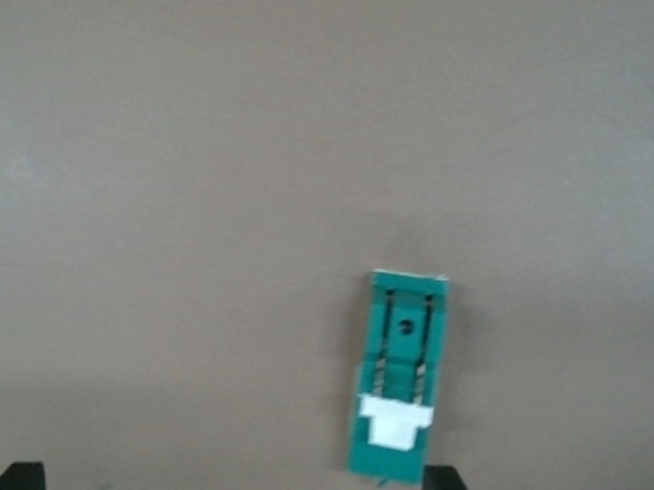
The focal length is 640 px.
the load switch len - 12.3 cm.
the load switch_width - 4.4 cm.
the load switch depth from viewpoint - 35.7 cm.
